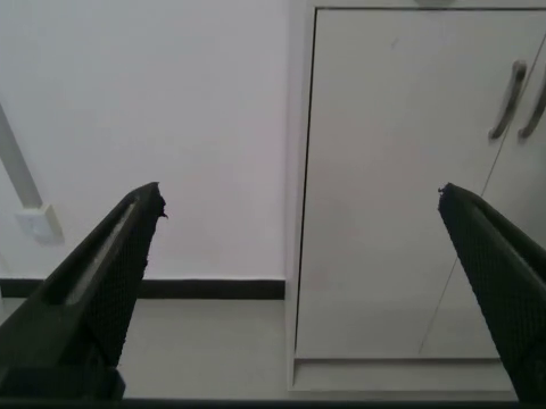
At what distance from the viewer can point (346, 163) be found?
36.9cm

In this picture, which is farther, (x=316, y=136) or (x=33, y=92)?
(x=33, y=92)

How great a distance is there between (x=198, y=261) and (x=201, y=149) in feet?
0.792

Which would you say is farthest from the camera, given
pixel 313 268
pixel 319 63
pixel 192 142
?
pixel 192 142

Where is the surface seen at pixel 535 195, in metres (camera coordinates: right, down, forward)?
(0.287, -0.009, 0.401)

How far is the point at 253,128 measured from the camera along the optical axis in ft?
1.888

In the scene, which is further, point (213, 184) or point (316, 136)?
point (213, 184)

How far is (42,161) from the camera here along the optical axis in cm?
59.8

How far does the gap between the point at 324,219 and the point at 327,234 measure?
2.2 cm

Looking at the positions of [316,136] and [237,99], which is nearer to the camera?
[316,136]

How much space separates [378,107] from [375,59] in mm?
43

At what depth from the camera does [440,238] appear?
1.425 ft

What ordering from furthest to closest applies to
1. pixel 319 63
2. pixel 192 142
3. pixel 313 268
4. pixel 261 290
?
pixel 261 290, pixel 192 142, pixel 313 268, pixel 319 63

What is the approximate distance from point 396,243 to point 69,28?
510 mm

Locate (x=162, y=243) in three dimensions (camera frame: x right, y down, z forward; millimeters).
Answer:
(-210, 74, 694)

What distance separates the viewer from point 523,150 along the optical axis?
1.211 feet

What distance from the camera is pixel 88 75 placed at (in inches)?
20.79

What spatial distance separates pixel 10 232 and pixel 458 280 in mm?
754

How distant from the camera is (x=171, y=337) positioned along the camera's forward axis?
705 millimetres

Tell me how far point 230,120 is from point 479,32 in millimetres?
355

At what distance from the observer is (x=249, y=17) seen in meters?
0.497

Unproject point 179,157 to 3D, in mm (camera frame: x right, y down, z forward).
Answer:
(-153, -77, 600)

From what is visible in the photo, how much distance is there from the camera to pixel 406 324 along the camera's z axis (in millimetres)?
535
